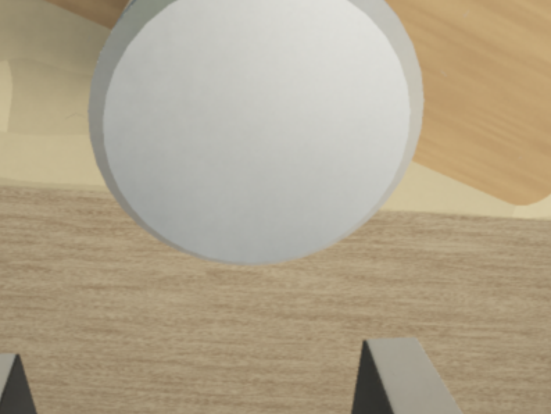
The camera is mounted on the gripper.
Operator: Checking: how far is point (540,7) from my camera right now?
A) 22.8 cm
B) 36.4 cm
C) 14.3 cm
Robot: A
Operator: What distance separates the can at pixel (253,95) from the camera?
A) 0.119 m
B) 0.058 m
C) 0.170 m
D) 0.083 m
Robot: A
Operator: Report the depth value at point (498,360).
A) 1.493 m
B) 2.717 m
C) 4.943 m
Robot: A
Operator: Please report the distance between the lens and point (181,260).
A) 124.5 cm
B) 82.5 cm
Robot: A
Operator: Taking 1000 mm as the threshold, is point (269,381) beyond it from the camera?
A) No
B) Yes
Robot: B
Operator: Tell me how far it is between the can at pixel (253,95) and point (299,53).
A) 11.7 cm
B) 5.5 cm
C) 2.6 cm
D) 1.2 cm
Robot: D
